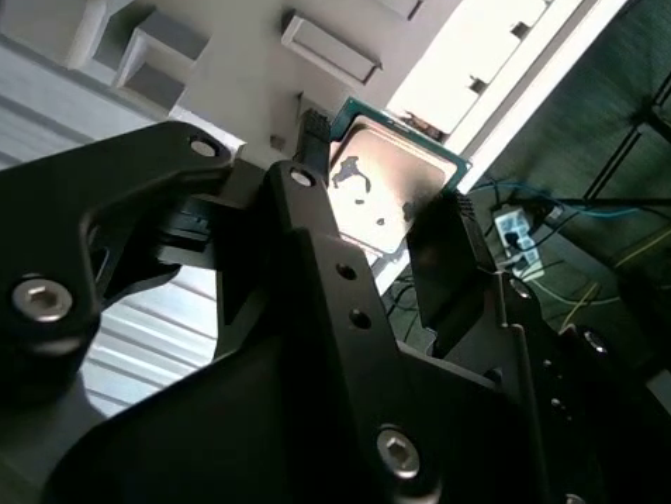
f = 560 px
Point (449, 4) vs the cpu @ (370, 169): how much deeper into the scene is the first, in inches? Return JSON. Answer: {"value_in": 6.1}
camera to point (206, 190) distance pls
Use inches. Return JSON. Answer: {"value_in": 4.1}
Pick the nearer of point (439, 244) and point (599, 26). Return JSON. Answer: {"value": "point (439, 244)"}
